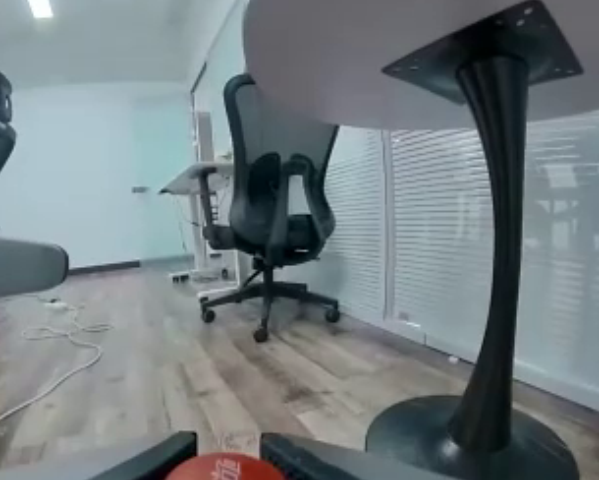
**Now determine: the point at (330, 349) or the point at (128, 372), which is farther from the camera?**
The point at (330, 349).

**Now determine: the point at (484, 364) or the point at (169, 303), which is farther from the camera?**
The point at (169, 303).

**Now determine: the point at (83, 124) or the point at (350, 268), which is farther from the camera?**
The point at (83, 124).

